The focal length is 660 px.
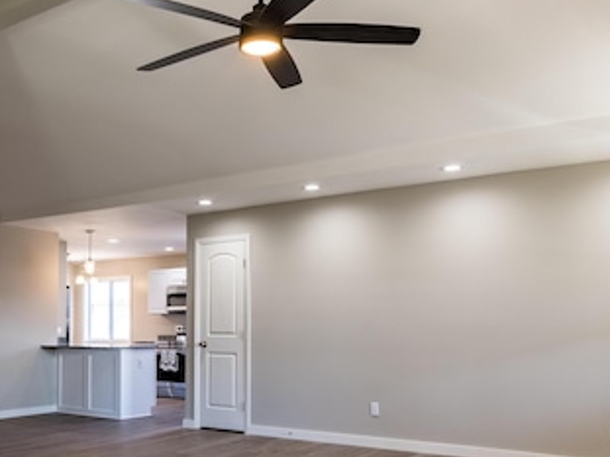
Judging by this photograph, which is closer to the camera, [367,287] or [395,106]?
[395,106]

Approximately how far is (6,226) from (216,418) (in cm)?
370

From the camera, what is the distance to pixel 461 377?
5.95 m

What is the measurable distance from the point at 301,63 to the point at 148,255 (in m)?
8.16

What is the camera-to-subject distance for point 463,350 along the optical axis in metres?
5.99

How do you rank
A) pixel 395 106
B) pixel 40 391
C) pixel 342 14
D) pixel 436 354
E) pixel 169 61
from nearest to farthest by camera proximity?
pixel 169 61, pixel 342 14, pixel 395 106, pixel 436 354, pixel 40 391

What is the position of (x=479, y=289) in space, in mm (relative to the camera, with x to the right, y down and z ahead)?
(1500, 548, 5996)

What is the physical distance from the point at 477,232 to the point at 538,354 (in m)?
1.15

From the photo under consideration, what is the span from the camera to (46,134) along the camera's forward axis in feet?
19.8

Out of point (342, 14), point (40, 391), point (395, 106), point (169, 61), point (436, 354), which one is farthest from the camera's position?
point (40, 391)

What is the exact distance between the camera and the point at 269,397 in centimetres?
688

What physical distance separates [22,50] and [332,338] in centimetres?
380

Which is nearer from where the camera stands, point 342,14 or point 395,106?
point 342,14

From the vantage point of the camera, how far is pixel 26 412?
7.95m

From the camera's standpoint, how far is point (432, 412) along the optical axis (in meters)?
6.03

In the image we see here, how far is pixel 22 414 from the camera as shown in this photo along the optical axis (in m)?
7.88

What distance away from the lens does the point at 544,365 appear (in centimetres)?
564

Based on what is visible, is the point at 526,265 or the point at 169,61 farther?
the point at 526,265

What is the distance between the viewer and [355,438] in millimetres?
6338

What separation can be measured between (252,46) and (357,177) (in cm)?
305

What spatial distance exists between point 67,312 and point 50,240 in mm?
3726

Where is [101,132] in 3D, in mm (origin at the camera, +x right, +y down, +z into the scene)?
(-1832, -856, 5890)

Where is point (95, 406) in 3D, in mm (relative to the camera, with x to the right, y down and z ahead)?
(-2617, 2224, 7873)
